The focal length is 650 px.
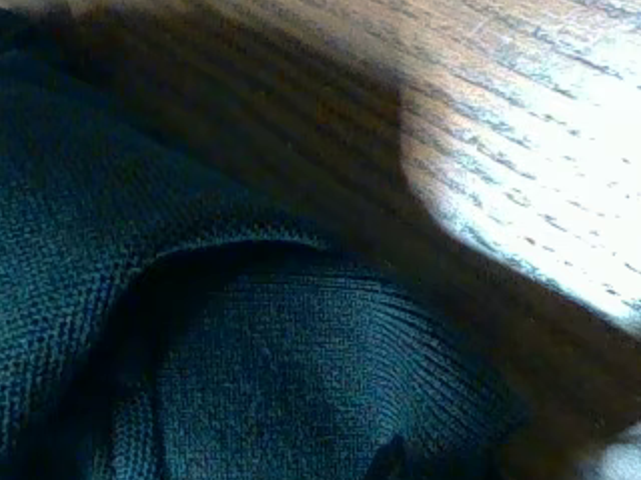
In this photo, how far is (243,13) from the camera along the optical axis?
110mm

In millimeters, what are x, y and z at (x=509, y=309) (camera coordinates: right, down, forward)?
(26, 9, 86)

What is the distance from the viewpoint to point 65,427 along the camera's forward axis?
0.110m

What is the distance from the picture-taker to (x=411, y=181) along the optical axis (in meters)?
0.093

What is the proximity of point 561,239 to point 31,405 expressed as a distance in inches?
2.96

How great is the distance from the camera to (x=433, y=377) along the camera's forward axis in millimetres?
83

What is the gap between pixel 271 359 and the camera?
102 millimetres

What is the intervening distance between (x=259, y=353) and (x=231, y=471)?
1.9 cm

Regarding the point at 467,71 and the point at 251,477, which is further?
the point at 251,477

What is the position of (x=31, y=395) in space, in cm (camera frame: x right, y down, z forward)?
(-3.9, 2.1, 9.6)

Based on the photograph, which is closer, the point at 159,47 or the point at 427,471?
the point at 427,471

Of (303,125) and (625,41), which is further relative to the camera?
(303,125)

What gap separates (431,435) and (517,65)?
1.87 inches

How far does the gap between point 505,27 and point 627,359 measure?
43 mm

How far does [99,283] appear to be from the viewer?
9.3 centimetres

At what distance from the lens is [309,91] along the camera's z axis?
0.104 metres

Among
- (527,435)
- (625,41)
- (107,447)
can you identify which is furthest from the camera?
(107,447)

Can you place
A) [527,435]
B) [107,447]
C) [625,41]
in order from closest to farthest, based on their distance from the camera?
1. [625,41]
2. [527,435]
3. [107,447]

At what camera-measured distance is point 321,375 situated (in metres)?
0.098

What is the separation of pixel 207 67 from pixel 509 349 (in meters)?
0.073

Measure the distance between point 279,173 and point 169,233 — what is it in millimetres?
27

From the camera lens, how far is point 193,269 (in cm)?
10.6

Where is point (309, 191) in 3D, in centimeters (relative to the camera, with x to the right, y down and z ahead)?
(-0.1, -0.8, 11.0)
